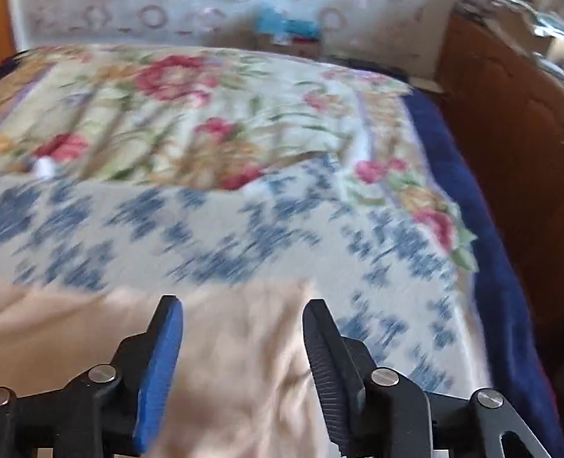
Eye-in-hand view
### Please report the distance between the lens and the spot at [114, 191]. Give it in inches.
10.0

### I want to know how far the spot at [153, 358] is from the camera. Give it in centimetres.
8.4

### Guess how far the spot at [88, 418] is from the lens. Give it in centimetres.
6.0

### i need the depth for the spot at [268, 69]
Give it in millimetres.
1057

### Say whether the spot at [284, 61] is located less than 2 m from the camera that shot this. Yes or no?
yes

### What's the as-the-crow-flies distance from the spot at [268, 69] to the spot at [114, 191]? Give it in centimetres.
93.4

